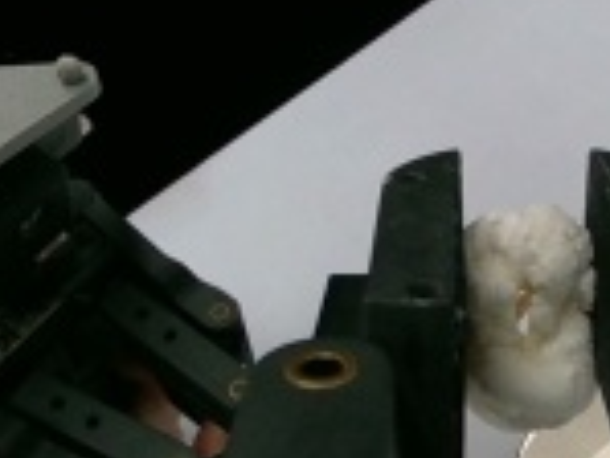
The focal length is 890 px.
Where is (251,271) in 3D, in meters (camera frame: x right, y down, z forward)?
(-0.023, 0.019, 0.423)

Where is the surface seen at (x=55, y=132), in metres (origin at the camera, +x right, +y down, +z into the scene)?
(-0.055, -0.022, 0.211)

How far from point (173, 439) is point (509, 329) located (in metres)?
0.140

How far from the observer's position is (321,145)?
47.4 cm

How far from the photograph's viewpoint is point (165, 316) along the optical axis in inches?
8.96

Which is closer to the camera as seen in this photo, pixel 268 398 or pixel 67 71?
pixel 268 398

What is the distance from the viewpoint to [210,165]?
54.1cm

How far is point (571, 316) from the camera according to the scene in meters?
0.092

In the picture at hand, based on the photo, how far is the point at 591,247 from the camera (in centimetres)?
9.4

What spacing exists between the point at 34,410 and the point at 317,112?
0.318 metres

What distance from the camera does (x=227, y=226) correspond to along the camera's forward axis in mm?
471

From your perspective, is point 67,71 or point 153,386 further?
point 153,386

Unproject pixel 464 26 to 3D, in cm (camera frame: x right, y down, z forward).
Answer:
(8.7, -11.1, 47.4)

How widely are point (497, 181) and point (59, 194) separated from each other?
193 millimetres

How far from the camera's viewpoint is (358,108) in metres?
0.479

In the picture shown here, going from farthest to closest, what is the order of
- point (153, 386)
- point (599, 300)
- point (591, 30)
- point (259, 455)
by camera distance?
point (591, 30), point (153, 386), point (599, 300), point (259, 455)

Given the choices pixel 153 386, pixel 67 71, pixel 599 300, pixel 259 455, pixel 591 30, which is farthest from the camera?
pixel 591 30

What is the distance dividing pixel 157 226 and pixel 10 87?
329 millimetres

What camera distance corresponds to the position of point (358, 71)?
51.4 cm

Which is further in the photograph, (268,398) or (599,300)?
(599,300)

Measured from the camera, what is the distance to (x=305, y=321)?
36.6cm

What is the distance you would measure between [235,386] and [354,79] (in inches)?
12.56

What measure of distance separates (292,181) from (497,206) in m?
0.146
